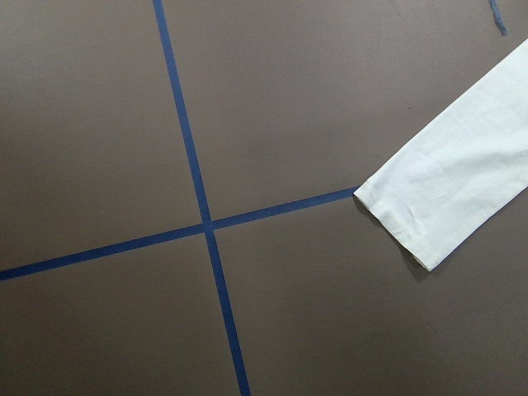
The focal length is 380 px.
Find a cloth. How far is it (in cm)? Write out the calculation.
Pixel: (463, 168)
Edge pixels: (439, 115), (512, 198)
Size in pixels = sqrt((512 - 439)^2 + (198 - 115)^2) = 111 px
Actual size ≈ 12.6 cm
Distance from the camera = focal length * actual size / size in pixels = 380 * 12.6 / 111 = 43.1 cm
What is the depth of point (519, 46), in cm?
46.7
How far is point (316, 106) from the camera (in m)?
0.44
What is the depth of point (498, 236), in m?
0.43
